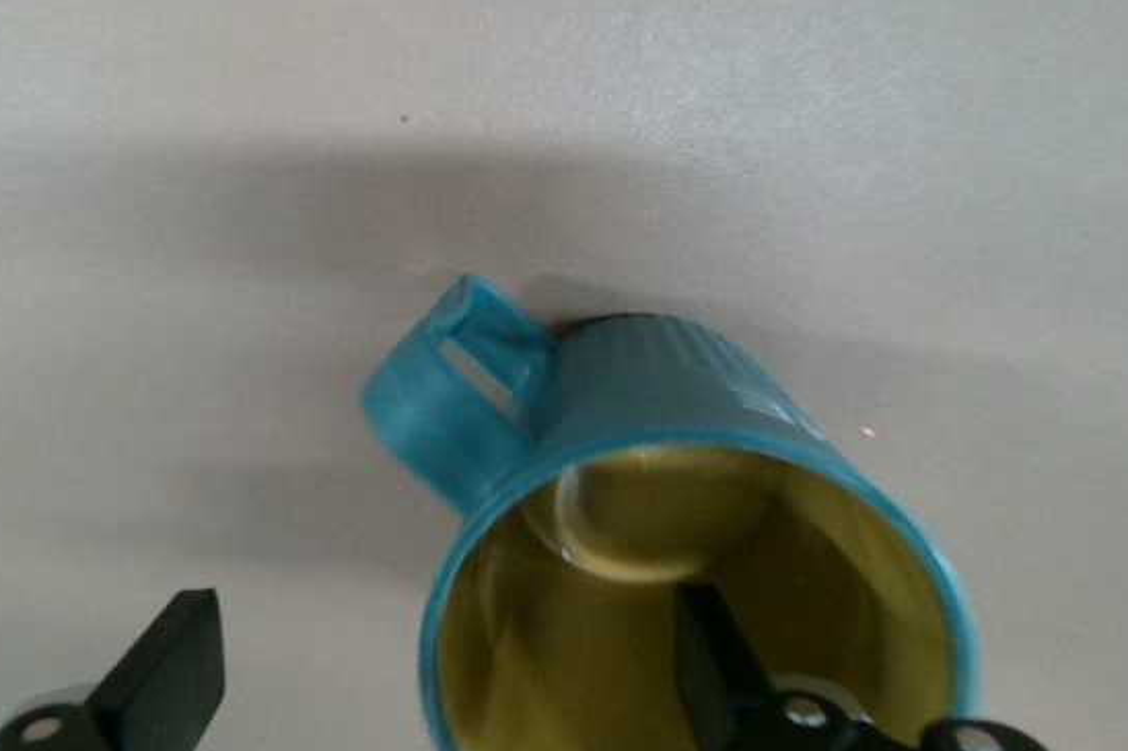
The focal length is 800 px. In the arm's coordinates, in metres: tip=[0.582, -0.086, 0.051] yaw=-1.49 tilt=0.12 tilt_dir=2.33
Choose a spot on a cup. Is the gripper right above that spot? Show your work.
Cup: at (661, 535)
Going straight down, the gripper lands at: (448, 601)
Gap right in the image ≈ 0.050 m
Gap up in the image ≈ -0.008 m, after correcting for the viewing angle (in raw pixels, the point is above the landing spot)
Image right, in the arm's axes = (cos(yaw), sin(yaw)) = (cos(-1.49), sin(-1.49)) = (0.081, -0.997)
Image up, in the arm's axes = (-sin(yaw), cos(yaw)) = (0.997, 0.081)
Move = gap right × image right + gap up × image up = 0.050 × (0.081, -0.997) + (-0.008) × (0.997, 0.081) = (-0.004, -0.050) m
Goal = tip + move = (0.582, -0.086) + (-0.004, -0.050) = (0.578, -0.136) m
Length of the move = √((-0.004)² + (-0.050)²) = 0.050 m
Lined up (within 0.02 m)? 0.050 ≥ 0.02, so no
